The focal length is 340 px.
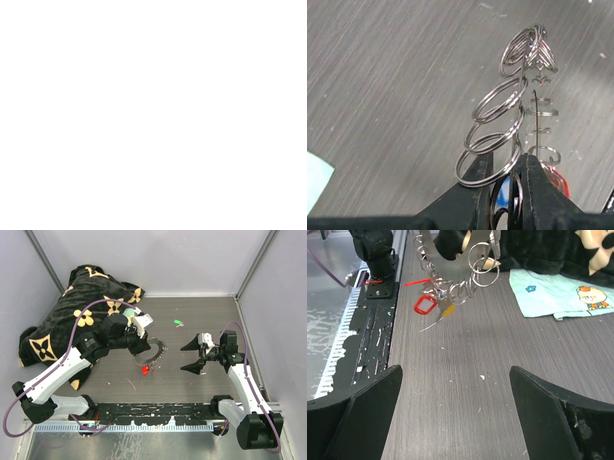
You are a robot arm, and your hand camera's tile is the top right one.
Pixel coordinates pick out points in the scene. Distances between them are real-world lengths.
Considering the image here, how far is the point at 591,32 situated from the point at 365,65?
30.1 centimetres

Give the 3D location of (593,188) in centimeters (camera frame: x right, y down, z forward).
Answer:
(17.0, 9.4, 42.0)

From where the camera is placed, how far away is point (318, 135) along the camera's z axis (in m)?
0.445

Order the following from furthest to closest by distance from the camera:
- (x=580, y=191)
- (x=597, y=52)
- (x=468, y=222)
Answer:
(x=597, y=52), (x=580, y=191), (x=468, y=222)

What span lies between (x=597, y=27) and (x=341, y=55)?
34.0 cm

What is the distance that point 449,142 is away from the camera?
437 mm

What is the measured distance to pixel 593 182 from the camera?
16.57 inches

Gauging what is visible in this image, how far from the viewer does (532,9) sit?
45.9 cm

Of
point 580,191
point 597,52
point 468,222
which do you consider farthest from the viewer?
point 597,52

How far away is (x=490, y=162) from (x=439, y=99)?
315 mm

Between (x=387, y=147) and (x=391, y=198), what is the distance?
0.061m

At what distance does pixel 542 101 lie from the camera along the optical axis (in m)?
0.436

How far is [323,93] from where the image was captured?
17.82 inches

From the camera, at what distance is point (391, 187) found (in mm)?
431

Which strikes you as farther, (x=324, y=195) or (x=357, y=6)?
(x=357, y=6)

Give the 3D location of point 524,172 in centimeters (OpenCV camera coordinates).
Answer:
(2.1, 1.9, 11.3)

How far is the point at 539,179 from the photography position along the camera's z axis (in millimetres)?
105

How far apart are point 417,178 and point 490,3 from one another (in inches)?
9.81

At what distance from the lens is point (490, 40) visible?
0.454m

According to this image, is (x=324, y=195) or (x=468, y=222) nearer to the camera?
(x=468, y=222)

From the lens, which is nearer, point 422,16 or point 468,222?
point 468,222

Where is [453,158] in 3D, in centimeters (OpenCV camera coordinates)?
(-0.8, 5.5, 43.4)

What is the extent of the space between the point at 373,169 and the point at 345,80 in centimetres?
11.7
